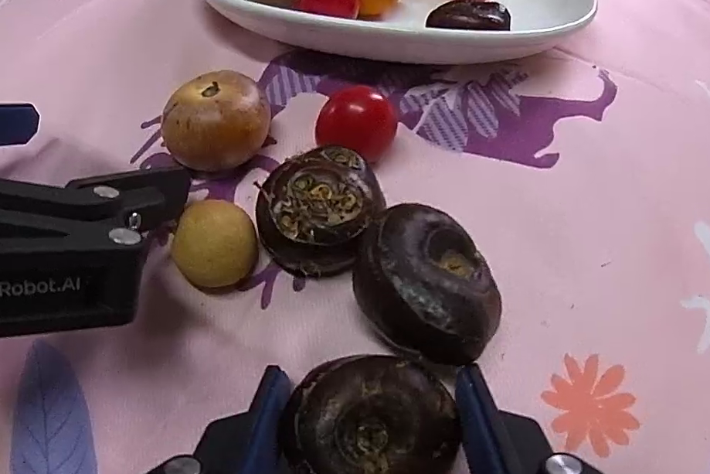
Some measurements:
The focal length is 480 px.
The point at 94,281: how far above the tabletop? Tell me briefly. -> It's 48 mm up.
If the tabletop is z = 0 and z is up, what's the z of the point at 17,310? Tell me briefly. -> Its height is 54 mm.
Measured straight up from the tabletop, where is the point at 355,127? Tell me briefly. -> Its height is 16 mm.
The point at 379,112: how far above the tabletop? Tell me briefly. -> Its height is 19 mm.
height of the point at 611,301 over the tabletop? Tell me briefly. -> It's 0 mm up.
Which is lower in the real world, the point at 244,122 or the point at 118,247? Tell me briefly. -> The point at 244,122 is lower.
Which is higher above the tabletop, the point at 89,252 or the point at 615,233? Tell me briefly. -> It's the point at 89,252.
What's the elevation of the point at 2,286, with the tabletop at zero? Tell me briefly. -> Its height is 59 mm.
